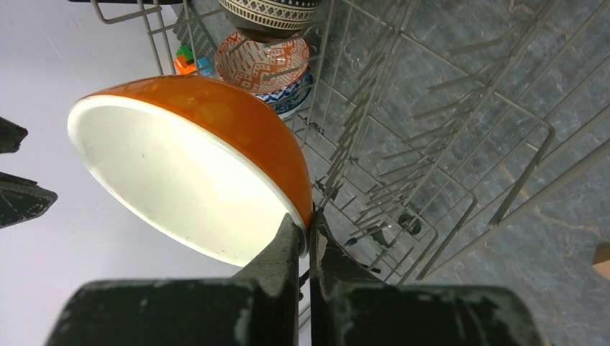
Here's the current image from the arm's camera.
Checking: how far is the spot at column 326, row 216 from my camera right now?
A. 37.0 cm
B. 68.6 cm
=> B
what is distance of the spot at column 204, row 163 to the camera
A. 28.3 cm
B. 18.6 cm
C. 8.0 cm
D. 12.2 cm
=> B
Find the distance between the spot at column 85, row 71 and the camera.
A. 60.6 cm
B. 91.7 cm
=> A
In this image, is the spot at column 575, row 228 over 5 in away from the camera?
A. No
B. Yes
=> B
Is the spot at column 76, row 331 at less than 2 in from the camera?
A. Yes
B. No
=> A
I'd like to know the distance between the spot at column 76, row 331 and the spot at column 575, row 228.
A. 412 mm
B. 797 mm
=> A
